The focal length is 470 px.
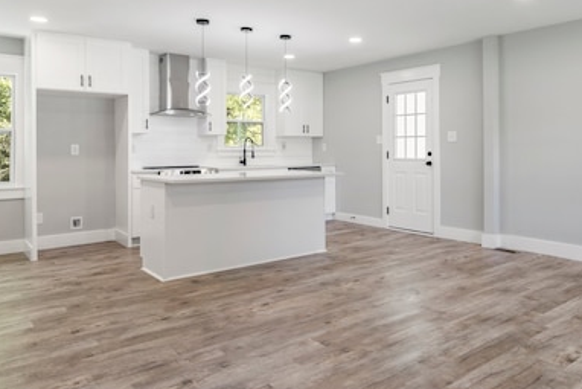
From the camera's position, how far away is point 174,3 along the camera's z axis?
430 centimetres

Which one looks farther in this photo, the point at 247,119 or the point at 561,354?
the point at 247,119

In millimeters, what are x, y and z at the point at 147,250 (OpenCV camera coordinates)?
(-1381, 544, 4805)

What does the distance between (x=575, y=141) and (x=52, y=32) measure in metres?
5.82

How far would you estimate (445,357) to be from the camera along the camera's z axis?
261cm

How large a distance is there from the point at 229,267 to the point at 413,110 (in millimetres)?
3479

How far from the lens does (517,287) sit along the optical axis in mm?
3826

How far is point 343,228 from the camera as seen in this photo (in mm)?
7060

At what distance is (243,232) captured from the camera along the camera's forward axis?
4777 millimetres

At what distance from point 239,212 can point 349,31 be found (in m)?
2.36

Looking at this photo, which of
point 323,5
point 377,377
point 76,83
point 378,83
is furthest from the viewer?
point 378,83

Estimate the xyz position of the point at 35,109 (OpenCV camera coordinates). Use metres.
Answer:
(-2.72, -0.93, 5.38)

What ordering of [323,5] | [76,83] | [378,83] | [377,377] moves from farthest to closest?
[378,83] > [76,83] > [323,5] > [377,377]

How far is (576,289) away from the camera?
3.71 m

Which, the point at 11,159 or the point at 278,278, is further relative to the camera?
the point at 11,159

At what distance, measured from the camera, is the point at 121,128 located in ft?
20.5

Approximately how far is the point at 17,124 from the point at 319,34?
369 cm

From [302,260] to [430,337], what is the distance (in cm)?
230

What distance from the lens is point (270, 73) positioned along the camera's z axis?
24.6ft

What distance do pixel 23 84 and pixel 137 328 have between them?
392cm

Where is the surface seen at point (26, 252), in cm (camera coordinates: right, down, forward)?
(-301, 66, 584)

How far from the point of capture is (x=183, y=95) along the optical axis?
6374 millimetres

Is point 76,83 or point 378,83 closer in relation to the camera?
point 76,83
